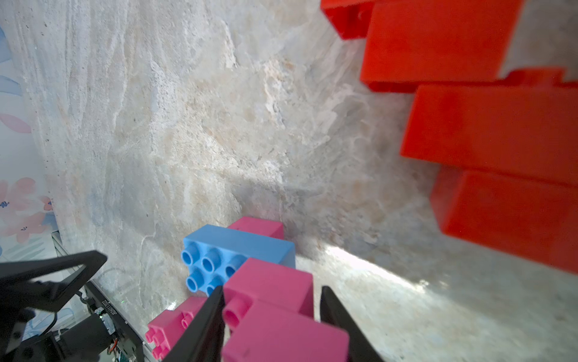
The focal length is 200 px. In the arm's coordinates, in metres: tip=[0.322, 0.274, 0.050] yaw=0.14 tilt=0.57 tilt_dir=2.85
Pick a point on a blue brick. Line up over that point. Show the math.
Blue brick: pixel (219, 248)
Going straight down, the gripper lands at: (308, 256)
Gap right in the image ≈ -0.034 m
Gap up in the image ≈ 0.014 m
Image right, in the arm's axes = (cos(yaw), sin(yaw)) = (cos(0.14), sin(0.14)) = (0.990, 0.140)
Image up, in the arm's axes = (-sin(yaw), cos(yaw)) = (-0.140, 0.990)
Move = gap right * image right + gap up * image up = -0.034 * (0.990, 0.140) + 0.014 * (-0.140, 0.990) = (-0.036, 0.009) m
New position = tip + move = (0.322, 0.274) + (-0.036, 0.009) = (0.286, 0.283) m
Distance to move = sqrt((-0.036)^2 + 0.009^2) = 0.037 m
Lined up before the move (within 0.02 m)? 0.037 >= 0.02, so no
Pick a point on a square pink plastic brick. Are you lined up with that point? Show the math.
Square pink plastic brick: pixel (265, 228)
Going straight down, the gripper lands at: (308, 256)
Gap right in the image ≈ -0.024 m
Gap up in the image ≈ 0.016 m
Image right, in the arm's axes = (cos(yaw), sin(yaw)) = (cos(0.14), sin(0.14)) = (0.990, 0.140)
Image up, in the arm's axes = (-sin(yaw), cos(yaw)) = (-0.140, 0.990)
Move = gap right * image right + gap up * image up = -0.024 * (0.990, 0.140) + 0.016 * (-0.140, 0.990) = (-0.026, 0.012) m
New position = tip + move = (0.322, 0.274) + (-0.026, 0.012) = (0.296, 0.286) m
Distance to move = sqrt((-0.026)^2 + 0.012^2) = 0.029 m
Lined up (within 0.02 m)? 0.029 >= 0.02, so no
